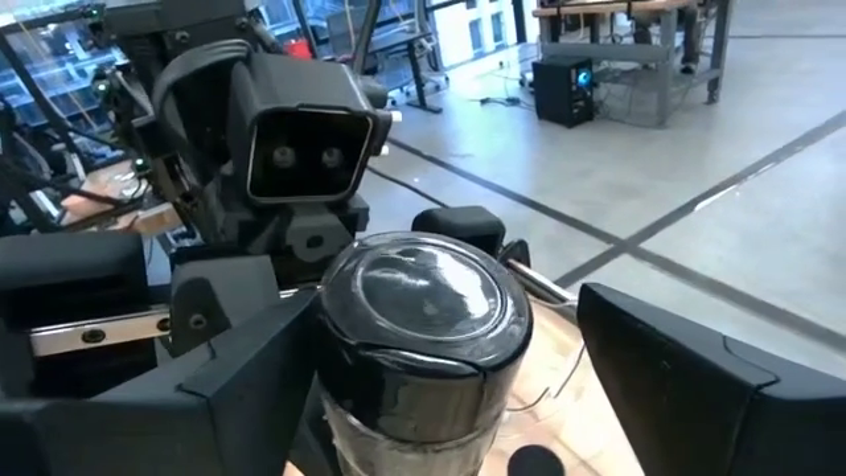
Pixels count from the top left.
1. lateral delta fingertips to the black-lidded jar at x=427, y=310
0.9 cm to the left
2. What's the depth of the black-lidded jar in this frame?
roughly 8.5 cm
